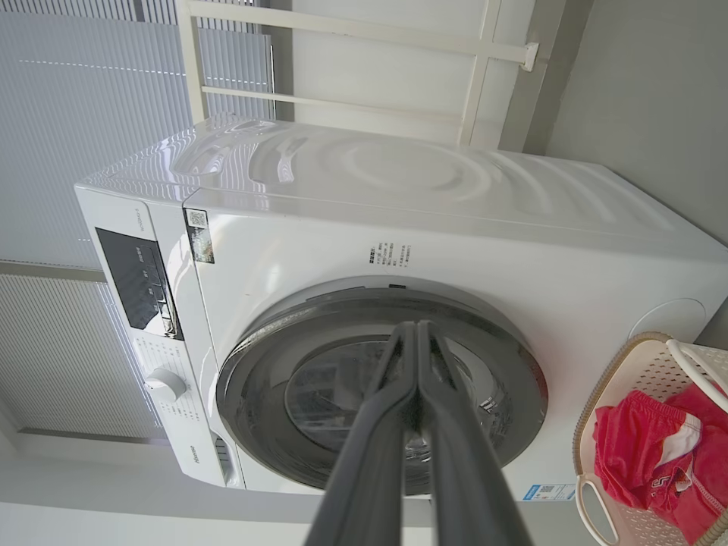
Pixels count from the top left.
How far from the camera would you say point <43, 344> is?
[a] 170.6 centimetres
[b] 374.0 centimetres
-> [a] 170.6 centimetres
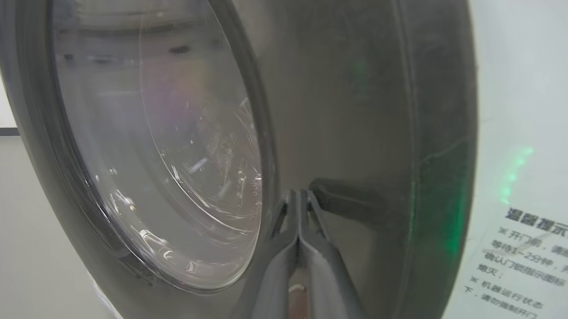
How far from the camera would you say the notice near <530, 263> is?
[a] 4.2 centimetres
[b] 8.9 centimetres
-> [b] 8.9 centimetres
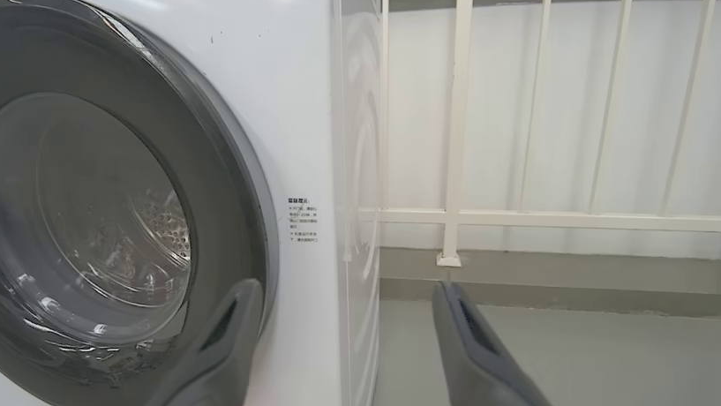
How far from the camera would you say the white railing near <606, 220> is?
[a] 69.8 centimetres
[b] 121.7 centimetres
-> [b] 121.7 centimetres
